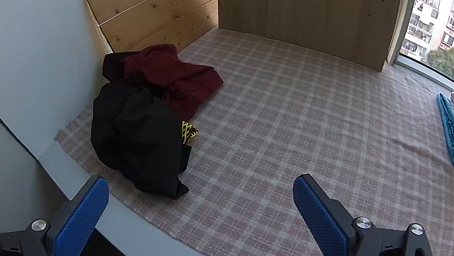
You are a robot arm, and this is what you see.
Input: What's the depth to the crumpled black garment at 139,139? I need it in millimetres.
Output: The depth of the crumpled black garment at 139,139 is 341 mm.
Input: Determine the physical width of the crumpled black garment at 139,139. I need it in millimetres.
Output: From the image, the width of the crumpled black garment at 139,139 is estimated at 144 mm.
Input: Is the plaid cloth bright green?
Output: No, it's greyish pink.
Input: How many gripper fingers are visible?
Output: Two fingers
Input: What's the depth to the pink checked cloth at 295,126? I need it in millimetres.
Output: Looking through the camera, the pink checked cloth at 295,126 is about 410 mm away.
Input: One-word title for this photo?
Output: Laundry
